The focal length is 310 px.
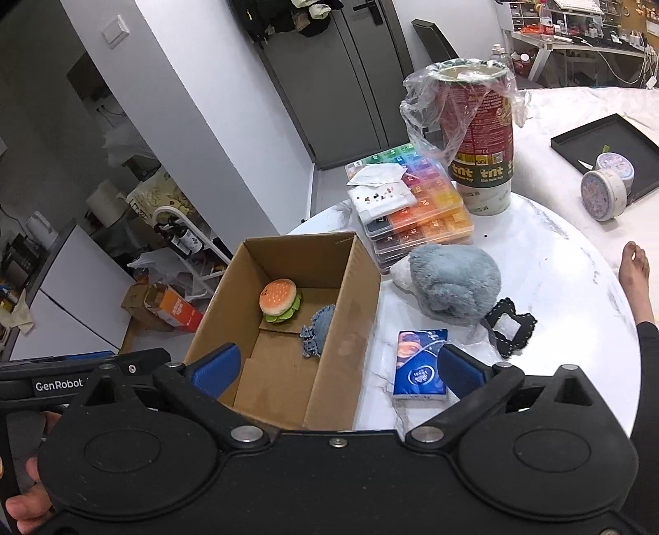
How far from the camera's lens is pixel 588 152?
0.69 m

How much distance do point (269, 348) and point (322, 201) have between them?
1.49m

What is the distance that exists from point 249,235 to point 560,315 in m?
1.12

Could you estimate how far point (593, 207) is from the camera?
1.887ft

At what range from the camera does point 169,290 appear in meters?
1.33

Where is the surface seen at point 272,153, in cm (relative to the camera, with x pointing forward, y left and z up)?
(132.7, 30.3, 54.9)

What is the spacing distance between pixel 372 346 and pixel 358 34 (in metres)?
1.68

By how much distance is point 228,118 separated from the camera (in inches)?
38.08

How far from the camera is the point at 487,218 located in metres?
0.39

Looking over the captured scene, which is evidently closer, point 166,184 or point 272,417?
point 272,417

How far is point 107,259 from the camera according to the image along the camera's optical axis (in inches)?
59.05

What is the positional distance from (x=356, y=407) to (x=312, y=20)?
1611mm

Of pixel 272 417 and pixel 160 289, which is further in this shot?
pixel 160 289

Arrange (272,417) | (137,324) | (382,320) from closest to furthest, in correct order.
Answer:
(272,417), (382,320), (137,324)

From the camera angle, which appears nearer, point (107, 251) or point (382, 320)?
point (382, 320)

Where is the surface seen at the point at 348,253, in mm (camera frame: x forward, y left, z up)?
(337, -11, 20)

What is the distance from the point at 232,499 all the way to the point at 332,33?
6.009ft

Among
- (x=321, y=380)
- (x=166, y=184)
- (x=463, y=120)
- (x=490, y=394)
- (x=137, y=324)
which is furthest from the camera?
(x=137, y=324)

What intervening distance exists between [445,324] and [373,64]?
1671 millimetres

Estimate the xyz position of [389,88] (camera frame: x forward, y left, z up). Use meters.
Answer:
(1.563, -0.306, 1.084)

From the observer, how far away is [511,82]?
10.08 inches

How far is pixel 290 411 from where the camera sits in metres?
0.31

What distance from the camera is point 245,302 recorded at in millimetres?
373
